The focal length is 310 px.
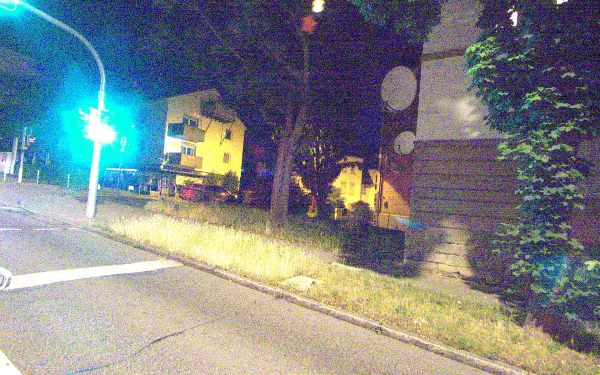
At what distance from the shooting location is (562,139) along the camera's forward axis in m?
3.89

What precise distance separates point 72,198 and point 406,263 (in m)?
14.2

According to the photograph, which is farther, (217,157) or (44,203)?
(217,157)

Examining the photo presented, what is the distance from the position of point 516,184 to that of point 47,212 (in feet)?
41.9

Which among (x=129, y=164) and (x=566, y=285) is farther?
(x=129, y=164)

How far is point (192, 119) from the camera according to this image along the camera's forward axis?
32.0 meters

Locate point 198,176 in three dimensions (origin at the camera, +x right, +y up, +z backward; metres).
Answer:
(-10.86, 2.01, -32.58)

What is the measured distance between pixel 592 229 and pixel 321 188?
674 inches

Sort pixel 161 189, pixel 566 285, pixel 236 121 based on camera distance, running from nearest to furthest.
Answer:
pixel 566 285, pixel 161 189, pixel 236 121

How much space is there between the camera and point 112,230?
753 cm

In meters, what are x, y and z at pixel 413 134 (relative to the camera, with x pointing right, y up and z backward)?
(2.94, 1.54, -8.08)

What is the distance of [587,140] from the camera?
3.98 m

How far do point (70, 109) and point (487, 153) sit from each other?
49048 millimetres

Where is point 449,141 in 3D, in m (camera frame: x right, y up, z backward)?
(3.34, 1.18, -6.96)

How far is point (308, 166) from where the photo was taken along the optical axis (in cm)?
2173

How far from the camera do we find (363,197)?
1721 inches

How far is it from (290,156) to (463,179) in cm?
669

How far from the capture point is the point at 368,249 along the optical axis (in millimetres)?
8774

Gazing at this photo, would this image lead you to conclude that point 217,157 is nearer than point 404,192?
No

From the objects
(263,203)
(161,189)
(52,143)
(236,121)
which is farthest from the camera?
(52,143)

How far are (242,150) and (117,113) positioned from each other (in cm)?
1403

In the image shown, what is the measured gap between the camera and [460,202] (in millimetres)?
6802

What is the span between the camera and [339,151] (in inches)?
879
